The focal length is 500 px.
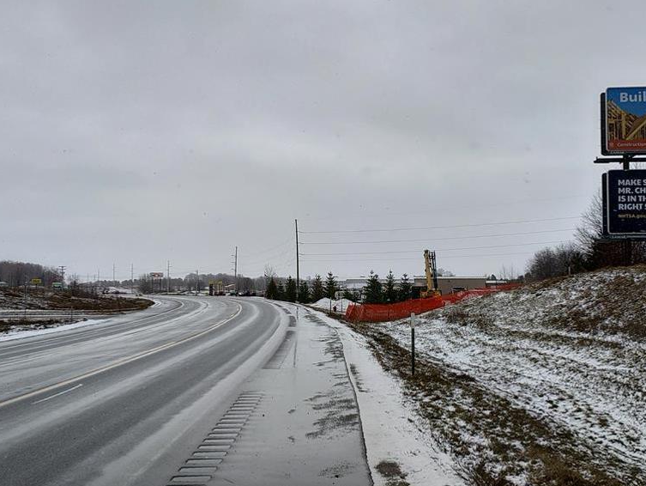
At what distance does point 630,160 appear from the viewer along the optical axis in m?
22.4

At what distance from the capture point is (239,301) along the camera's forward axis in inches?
2575

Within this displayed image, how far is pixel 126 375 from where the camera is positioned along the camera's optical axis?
1183 cm

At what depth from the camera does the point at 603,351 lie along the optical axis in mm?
13726

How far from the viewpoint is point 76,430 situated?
699 centimetres

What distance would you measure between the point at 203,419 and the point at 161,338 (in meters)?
15.3

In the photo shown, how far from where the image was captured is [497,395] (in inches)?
401

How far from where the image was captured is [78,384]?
35.2 ft

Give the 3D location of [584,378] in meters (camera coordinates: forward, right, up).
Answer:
(11.53, 6.25, -3.24)

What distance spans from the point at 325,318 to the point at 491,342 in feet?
62.6

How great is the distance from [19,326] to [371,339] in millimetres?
21039

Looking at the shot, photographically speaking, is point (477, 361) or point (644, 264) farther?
point (644, 264)

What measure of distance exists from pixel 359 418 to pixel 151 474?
339 centimetres

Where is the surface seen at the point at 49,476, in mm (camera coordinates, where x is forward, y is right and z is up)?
(5245, -2837, -2429)

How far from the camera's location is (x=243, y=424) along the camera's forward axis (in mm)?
7330

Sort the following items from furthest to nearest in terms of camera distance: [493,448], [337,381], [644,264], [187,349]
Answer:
[644,264] → [187,349] → [337,381] → [493,448]

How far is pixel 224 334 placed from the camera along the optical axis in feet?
78.1

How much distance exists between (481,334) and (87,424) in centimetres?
1639

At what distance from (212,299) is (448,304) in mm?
51338

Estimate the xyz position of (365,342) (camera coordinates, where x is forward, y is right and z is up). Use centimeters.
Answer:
(2025, 177, -409)

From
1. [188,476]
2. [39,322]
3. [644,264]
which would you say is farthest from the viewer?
[39,322]

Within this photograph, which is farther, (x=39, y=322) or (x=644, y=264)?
(x=39, y=322)

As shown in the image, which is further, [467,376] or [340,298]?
[340,298]
